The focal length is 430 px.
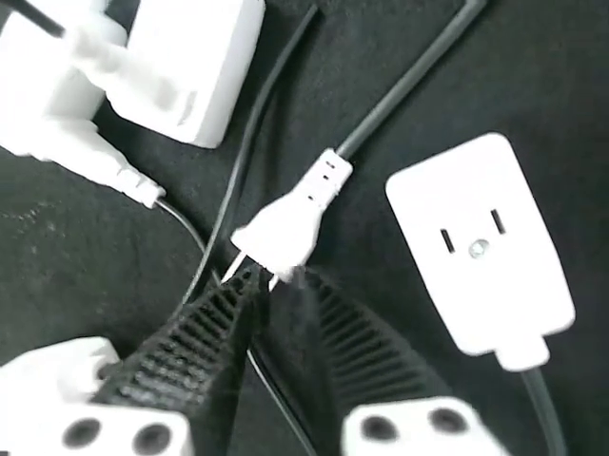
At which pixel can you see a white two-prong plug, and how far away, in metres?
[286,225], 0.120 metres

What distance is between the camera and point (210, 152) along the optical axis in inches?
5.44

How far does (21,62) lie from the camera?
0.404 ft

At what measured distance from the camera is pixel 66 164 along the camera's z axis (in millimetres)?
133

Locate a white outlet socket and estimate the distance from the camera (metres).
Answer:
(478, 249), 0.102 metres

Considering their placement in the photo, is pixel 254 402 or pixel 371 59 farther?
pixel 254 402

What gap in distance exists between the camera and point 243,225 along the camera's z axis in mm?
138

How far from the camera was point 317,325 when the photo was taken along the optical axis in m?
0.104

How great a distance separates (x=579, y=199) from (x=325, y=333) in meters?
0.074

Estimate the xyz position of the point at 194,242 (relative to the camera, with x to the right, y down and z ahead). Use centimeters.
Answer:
(-3.5, 0.7, 14.3)

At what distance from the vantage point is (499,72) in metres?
0.114

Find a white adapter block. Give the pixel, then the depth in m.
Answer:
(186, 66), 0.117 m

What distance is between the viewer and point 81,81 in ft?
0.428

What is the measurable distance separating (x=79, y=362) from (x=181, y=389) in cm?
7.1

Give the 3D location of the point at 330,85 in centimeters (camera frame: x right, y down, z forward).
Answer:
(0.9, -4.0, 12.6)

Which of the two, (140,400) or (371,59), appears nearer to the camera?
(140,400)

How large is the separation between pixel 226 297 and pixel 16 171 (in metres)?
0.105

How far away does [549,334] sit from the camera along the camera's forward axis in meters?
0.117

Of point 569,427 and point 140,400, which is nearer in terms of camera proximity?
point 140,400

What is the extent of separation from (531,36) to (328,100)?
54 millimetres
